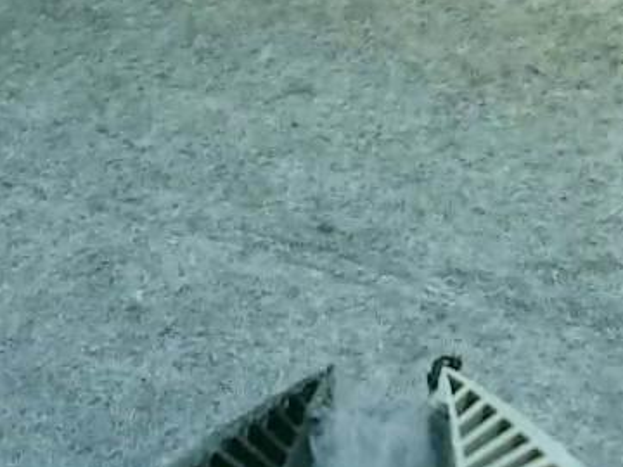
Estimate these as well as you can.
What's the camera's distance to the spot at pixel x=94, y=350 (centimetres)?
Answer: The spot at pixel x=94, y=350 lies at roughly 23.7 centimetres from the camera.
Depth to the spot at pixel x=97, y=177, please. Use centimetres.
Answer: The spot at pixel x=97, y=177 lies at roughly 28.2 centimetres from the camera.
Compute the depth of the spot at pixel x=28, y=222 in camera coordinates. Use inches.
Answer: Relative to the camera, the spot at pixel x=28, y=222 sits at a depth of 10.8 inches.
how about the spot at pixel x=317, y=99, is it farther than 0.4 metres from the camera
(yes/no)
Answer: No
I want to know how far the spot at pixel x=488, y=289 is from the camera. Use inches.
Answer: The range from the camera to the spot at pixel x=488, y=289 is 8.7 inches.
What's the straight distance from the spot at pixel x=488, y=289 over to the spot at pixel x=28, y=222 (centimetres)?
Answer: The spot at pixel x=488, y=289 and the spot at pixel x=28, y=222 sit about 15.8 centimetres from each other.
